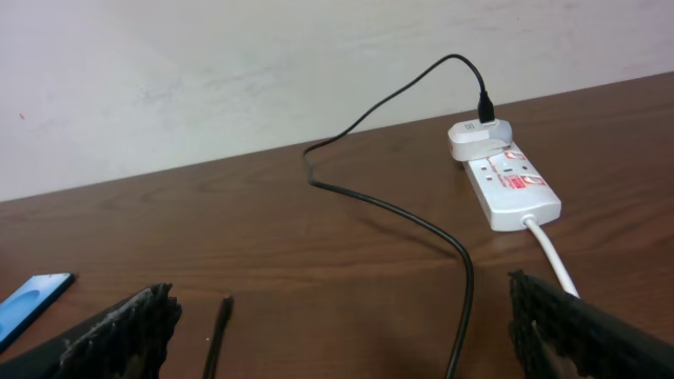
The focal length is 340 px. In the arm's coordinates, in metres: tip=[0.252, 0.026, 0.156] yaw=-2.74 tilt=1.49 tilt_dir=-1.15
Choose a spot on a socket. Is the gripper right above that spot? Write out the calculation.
Socket: at (510, 186)
Going straight down, the gripper lands: below the picture
Error right in the picture: about 0.148 m
Error up in the picture: about 0.234 m
Picture right, in the arm's axes = (cos(yaw), sin(yaw)) = (cos(-2.74), sin(-2.74)) = (-0.920, -0.391)
Picture up, in the arm's axes = (-sin(yaw), cos(yaw)) = (0.391, -0.920)
Move = error right * picture right + error up * picture up = 0.148 * (-0.920, -0.391) + 0.234 * (0.391, -0.920) = (-0.045, -0.273) m
Target = tip + move = (0.252, 0.026) + (-0.045, -0.273) = (0.207, -0.247) m
Length of the move = sqrt((-0.045)^2 + (-0.273)^2) = 0.277 m
Lined up (within 0.02 m)? 0.277 >= 0.02, so no
